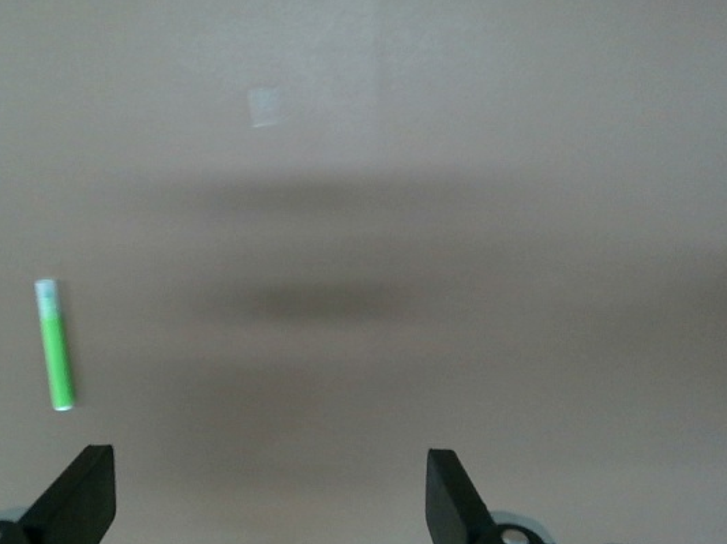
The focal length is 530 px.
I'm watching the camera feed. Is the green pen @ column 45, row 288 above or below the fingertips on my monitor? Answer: above
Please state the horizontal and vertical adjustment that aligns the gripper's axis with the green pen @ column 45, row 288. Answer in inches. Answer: 9.1 inches to the left, 0.3 inches up
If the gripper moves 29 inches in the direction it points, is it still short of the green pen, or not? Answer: no
